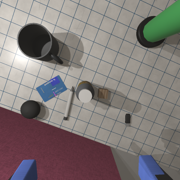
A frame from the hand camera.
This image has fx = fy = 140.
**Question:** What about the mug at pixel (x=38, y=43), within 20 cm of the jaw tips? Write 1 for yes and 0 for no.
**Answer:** 0

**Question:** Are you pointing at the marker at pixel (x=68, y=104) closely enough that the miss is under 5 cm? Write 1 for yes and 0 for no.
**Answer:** 0

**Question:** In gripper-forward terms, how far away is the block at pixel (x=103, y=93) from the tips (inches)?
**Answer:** Looks like 13.1 in.

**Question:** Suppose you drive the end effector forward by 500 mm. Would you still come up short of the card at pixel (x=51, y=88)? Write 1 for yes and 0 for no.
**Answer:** 0

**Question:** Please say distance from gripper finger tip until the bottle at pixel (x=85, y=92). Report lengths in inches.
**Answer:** Looks like 8.5 in.

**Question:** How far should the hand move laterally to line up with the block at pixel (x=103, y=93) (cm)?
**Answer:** Close to 5.1 cm to the right.

